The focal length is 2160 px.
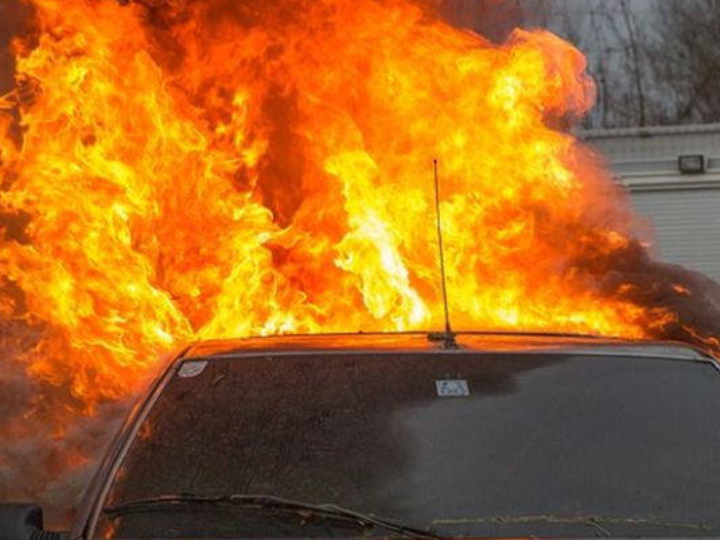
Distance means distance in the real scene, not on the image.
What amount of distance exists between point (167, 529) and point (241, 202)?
5.55m

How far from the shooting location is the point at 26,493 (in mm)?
11187

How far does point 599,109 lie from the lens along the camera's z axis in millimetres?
27359

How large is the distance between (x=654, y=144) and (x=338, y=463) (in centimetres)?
899

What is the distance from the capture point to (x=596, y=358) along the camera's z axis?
18.2 feet

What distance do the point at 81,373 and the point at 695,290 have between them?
10.8ft

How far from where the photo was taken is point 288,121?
10812mm

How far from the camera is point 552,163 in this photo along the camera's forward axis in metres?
11.0

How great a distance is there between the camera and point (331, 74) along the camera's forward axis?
10.9 m

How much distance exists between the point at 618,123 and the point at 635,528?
23153 millimetres

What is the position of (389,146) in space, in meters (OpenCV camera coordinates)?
(0.15, -0.62, 10.73)

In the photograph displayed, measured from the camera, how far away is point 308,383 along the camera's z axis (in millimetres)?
5456

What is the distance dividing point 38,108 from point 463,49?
2.17 meters

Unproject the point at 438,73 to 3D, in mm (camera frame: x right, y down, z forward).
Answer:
(396, -997, 10928)

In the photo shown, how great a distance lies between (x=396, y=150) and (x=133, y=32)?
144cm

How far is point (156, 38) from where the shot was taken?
11.0 metres

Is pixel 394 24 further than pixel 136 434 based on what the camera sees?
Yes

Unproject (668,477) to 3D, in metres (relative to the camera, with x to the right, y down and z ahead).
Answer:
(0.74, 0.50, 5.16)

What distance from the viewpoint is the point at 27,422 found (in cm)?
1144

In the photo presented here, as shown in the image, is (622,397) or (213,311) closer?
(622,397)

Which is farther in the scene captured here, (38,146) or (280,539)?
(38,146)
